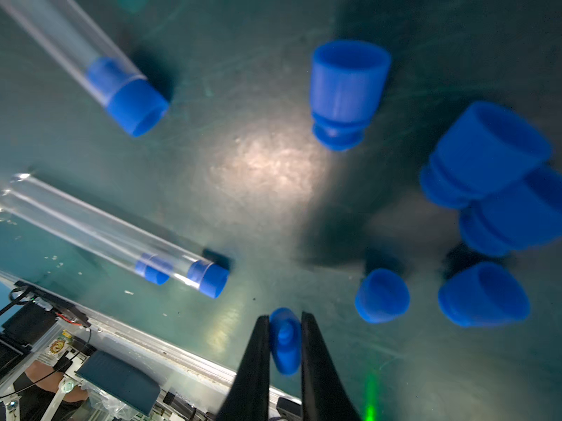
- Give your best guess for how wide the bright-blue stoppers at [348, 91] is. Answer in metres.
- 0.016 metres
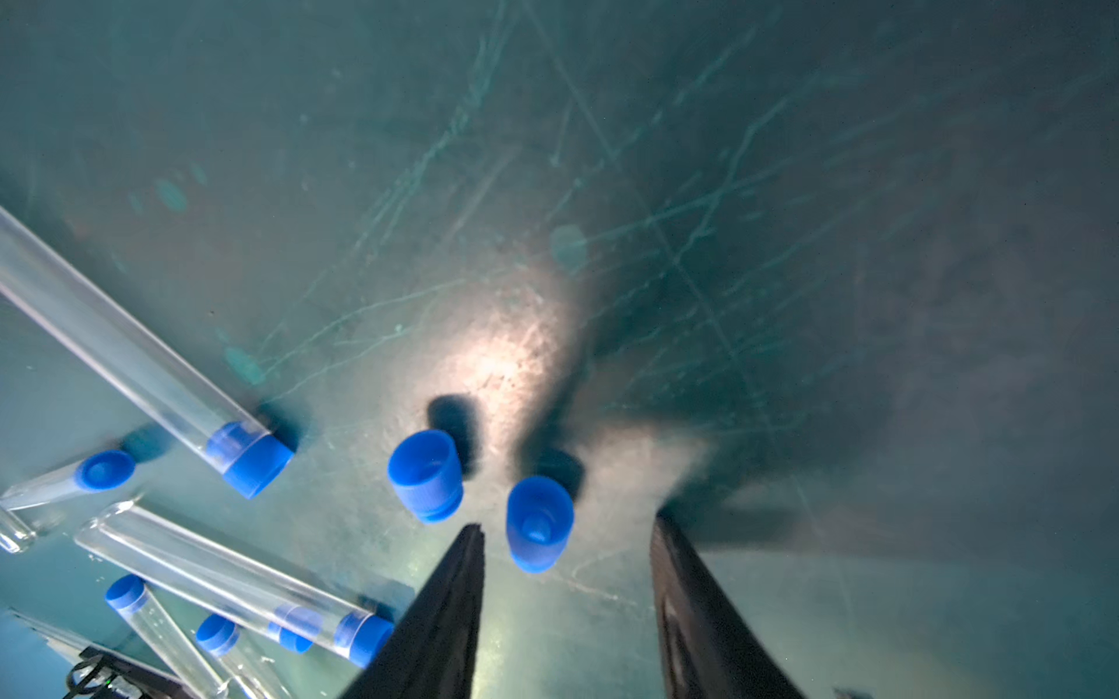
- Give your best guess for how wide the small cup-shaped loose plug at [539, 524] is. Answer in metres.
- 0.015 metres
